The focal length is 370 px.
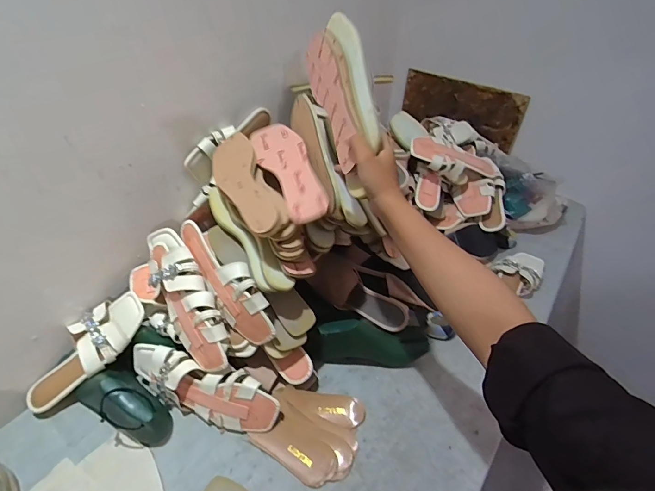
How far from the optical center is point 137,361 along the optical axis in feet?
2.165

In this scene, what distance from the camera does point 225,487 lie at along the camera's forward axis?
551mm

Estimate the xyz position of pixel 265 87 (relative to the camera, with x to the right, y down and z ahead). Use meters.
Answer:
(-0.135, -0.342, 0.800)

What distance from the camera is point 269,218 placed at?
55.0 cm

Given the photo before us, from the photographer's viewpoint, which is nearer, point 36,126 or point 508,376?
point 508,376

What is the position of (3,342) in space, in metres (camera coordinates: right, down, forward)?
(-0.508, 0.153, 0.583)

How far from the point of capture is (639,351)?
124.3 cm

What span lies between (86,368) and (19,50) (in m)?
0.472

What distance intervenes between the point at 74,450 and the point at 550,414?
27.48 inches

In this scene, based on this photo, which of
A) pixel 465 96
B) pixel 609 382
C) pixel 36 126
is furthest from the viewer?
pixel 465 96

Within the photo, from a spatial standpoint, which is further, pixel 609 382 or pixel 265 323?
pixel 265 323

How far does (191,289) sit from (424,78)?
0.935 metres

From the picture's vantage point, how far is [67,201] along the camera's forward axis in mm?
562

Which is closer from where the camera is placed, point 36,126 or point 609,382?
point 609,382

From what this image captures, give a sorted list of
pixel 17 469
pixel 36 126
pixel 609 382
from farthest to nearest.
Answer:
pixel 17 469 > pixel 36 126 > pixel 609 382

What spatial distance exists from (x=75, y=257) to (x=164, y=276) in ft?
0.488

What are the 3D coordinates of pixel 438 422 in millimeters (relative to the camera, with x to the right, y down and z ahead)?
(190, 303, 621)

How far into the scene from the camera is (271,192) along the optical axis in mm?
574

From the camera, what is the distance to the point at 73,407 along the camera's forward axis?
660 millimetres

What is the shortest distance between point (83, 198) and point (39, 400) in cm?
36.0

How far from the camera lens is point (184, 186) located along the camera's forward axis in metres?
0.720

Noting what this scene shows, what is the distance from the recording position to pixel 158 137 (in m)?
0.640

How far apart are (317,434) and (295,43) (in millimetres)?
764
